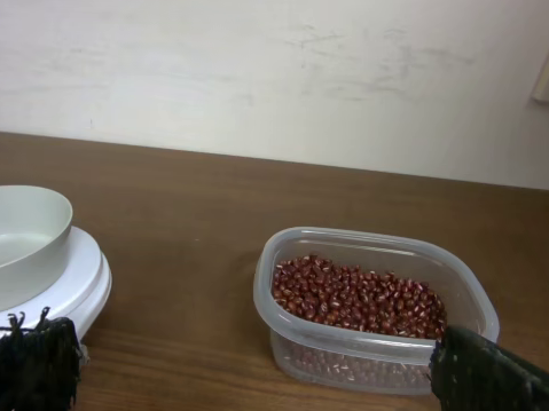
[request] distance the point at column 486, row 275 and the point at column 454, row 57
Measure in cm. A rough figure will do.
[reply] 31cm
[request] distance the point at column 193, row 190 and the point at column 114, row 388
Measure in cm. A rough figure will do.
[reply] 30cm
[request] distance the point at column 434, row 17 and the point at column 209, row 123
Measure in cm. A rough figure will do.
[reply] 36cm
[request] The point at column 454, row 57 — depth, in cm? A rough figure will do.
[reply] 54cm
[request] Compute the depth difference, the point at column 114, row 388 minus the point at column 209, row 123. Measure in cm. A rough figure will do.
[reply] -35cm
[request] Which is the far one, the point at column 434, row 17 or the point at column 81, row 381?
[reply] The point at column 434, row 17
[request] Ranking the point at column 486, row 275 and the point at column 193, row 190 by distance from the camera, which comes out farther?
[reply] The point at column 193, row 190
